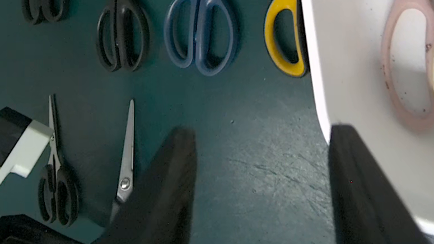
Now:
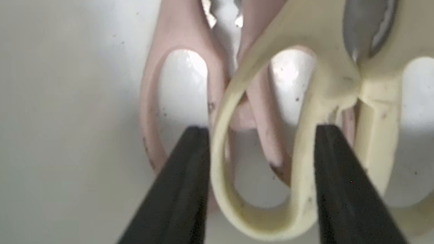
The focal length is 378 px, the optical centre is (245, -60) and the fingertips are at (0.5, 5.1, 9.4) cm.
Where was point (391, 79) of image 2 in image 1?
out of view
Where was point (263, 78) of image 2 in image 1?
out of view
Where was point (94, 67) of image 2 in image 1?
[354, 21]
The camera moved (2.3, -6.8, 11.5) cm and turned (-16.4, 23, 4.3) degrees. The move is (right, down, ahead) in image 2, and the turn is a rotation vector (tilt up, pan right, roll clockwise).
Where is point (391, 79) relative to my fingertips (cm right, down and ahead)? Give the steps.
In image 1: out of view, so can't triangulate
Estimated depth ≈ 10.6 cm
Right of the camera ≈ 4.1 cm
Down from the camera ≈ 3.6 cm
Offset = (right, down, depth) - fingertips = (4.1, 3.6, 10.6) - (0.5, 5.1, 9.4) = (3.6, -1.5, 1.2) cm
Between the fingers? no
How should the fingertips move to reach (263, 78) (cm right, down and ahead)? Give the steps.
In image 1: out of view, so can't triangulate
Estimated depth ≈ 12.6 cm
Right of the camera ≈ 0.6 cm
Down from the camera ≈ 4.3 cm
Offset = (right, down, depth) - fingertips = (0.6, 4.3, 12.6) - (0.5, 5.1, 9.4) = (0.1, -0.8, 3.2) cm
Between the fingers? no
